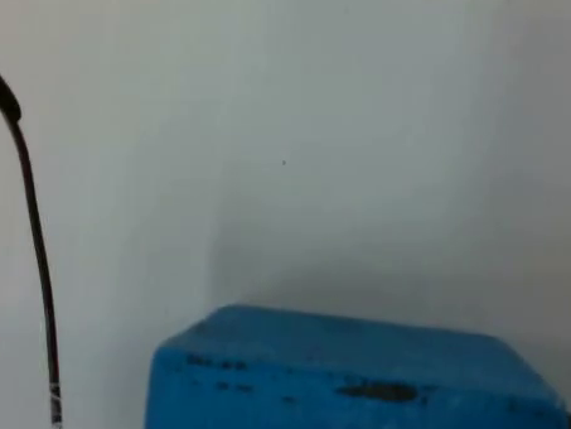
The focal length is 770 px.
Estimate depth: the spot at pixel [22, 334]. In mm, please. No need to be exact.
153
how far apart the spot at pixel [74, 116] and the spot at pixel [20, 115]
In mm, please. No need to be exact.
11
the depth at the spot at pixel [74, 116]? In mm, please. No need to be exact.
154
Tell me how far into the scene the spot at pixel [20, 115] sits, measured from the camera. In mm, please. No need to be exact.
155
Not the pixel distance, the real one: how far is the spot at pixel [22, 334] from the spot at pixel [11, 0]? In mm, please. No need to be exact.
67
